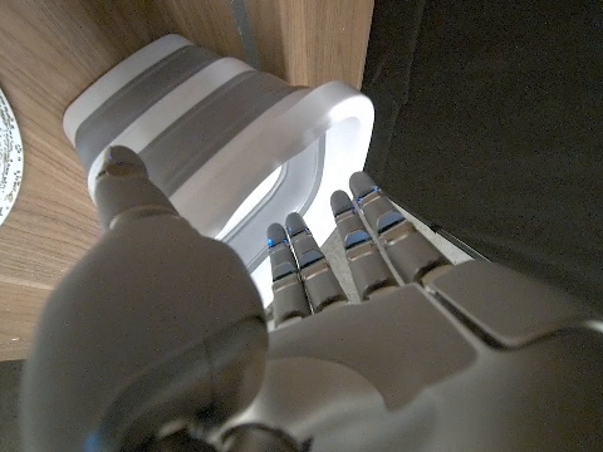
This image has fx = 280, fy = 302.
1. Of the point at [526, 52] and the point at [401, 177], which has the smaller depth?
The point at [526, 52]
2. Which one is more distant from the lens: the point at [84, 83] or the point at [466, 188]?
The point at [466, 188]
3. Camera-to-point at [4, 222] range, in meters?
0.248m
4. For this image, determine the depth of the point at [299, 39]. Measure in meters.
0.399m
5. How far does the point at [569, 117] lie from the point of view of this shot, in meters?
0.409m
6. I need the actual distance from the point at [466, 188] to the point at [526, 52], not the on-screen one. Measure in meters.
0.326m
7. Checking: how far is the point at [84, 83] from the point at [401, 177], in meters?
0.772m
